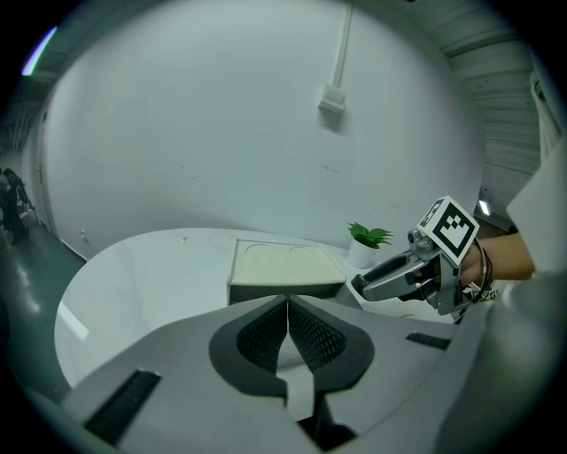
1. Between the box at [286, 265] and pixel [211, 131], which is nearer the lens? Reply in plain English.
The nearer one is the box at [286, 265].
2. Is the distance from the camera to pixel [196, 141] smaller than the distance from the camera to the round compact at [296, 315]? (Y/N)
I can't tell, because I don't see any round compact.
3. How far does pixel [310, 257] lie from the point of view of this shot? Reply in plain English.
Maybe 32.7 centimeters.
